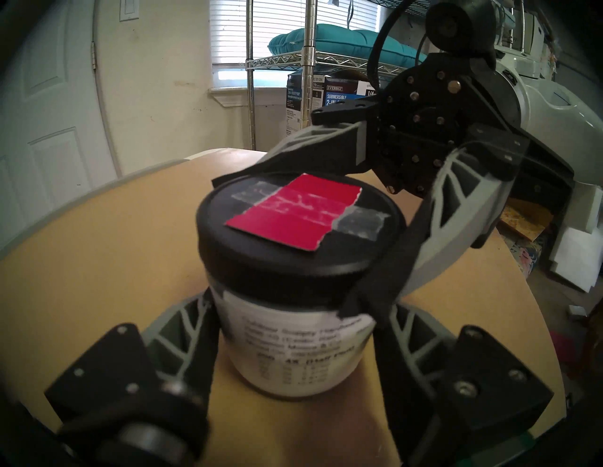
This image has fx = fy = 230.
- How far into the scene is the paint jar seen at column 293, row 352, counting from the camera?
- 7.5 centimeters
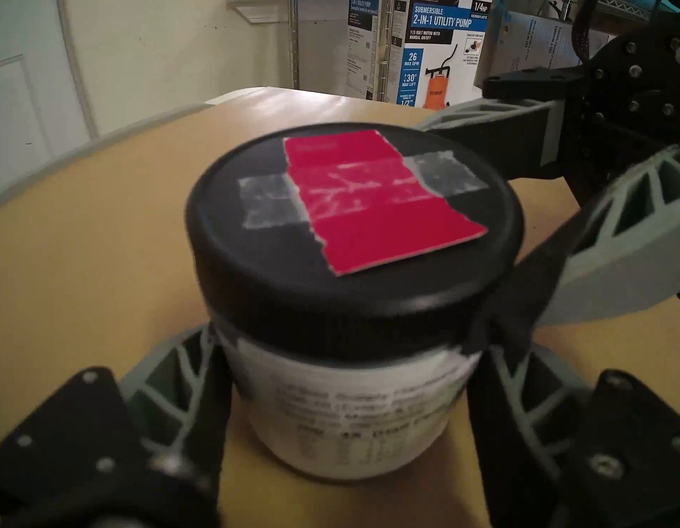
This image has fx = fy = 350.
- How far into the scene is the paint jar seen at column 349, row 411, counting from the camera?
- 7.1 centimeters
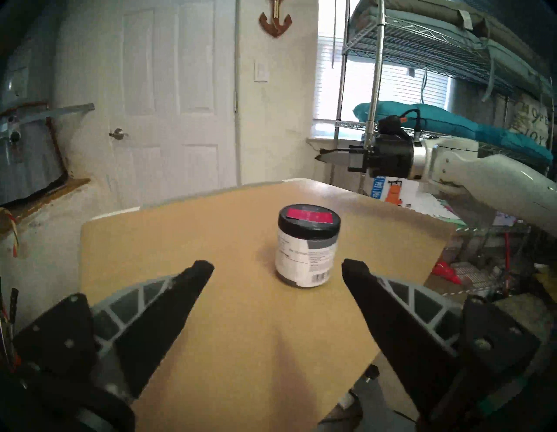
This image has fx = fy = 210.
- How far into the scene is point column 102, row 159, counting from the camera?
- 121.1 centimeters
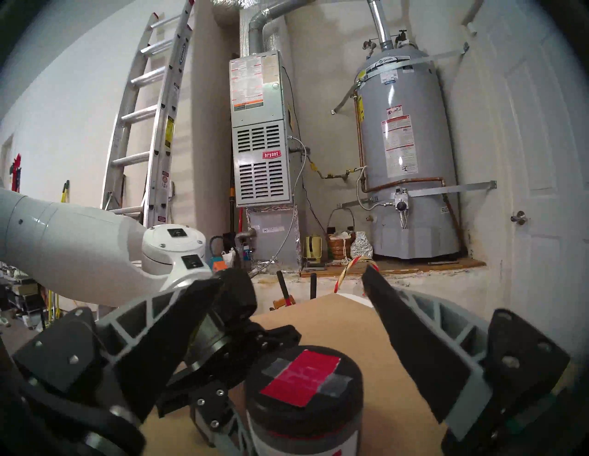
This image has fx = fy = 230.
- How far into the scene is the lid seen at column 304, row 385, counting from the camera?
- 11.9 centimeters
